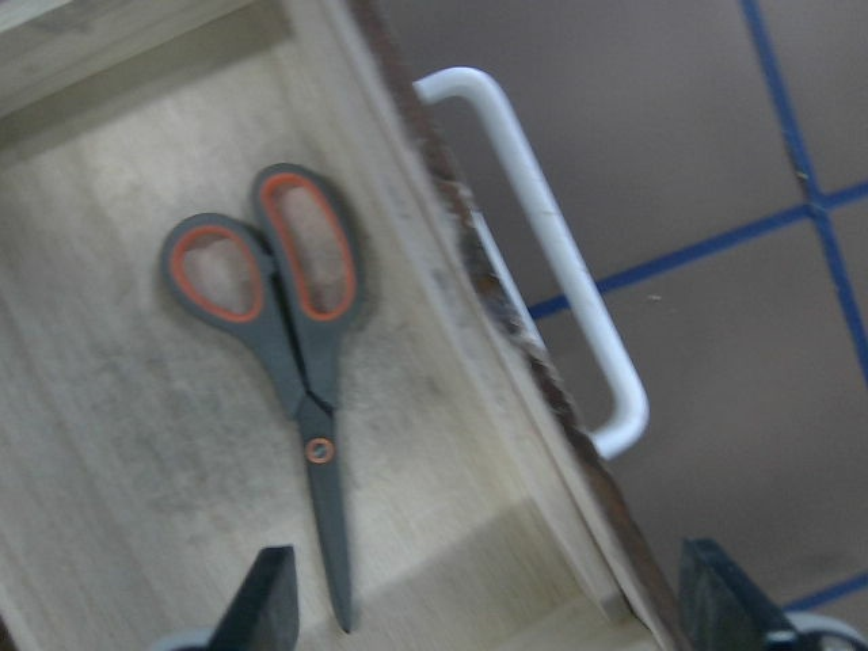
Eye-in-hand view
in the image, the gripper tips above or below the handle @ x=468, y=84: below
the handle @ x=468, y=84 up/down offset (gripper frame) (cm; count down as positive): -14
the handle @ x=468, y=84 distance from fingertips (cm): 17
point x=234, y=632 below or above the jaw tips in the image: below
